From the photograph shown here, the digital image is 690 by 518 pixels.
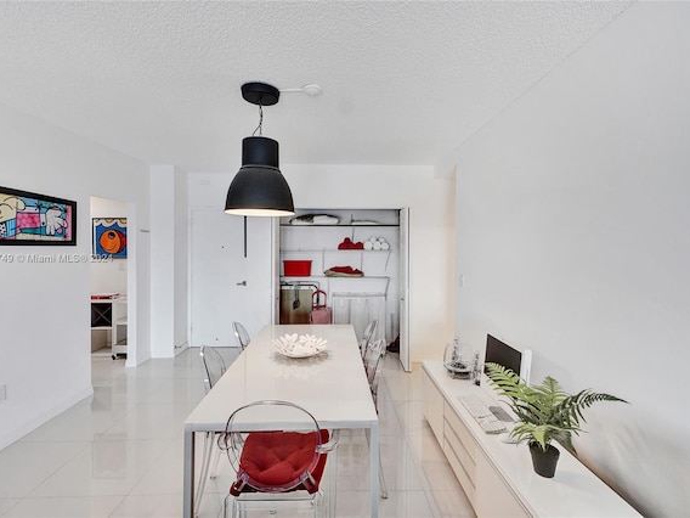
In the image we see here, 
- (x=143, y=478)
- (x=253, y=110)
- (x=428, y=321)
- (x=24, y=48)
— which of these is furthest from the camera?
(x=428, y=321)

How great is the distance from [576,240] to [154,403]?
3.70 m

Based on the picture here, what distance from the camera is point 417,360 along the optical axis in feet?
16.2

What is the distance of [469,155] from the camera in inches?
142

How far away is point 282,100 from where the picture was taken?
2738 mm

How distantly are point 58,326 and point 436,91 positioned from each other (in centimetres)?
368

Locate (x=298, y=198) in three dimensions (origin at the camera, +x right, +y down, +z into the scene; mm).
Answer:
(-598, -769, 4912)

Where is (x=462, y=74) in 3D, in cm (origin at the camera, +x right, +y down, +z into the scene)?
(71, -112, 233)

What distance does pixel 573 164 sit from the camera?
202 centimetres

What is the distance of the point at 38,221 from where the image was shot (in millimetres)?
3111

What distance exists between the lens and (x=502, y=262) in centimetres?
288

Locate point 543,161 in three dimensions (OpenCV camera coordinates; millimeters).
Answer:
(1199, -590, 2315)

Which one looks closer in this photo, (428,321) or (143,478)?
(143,478)

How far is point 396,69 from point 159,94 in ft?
5.29

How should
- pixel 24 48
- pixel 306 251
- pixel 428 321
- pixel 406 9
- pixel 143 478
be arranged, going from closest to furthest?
pixel 406 9, pixel 24 48, pixel 143 478, pixel 428 321, pixel 306 251

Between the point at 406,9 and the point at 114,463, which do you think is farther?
the point at 114,463

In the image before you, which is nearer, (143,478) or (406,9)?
(406,9)

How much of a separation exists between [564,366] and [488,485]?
78cm

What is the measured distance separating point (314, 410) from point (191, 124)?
2662 millimetres

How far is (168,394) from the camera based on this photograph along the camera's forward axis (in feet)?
12.5

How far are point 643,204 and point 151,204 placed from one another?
506cm

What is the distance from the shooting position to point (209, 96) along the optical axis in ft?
8.73

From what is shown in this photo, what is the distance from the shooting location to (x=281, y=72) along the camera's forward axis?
230cm
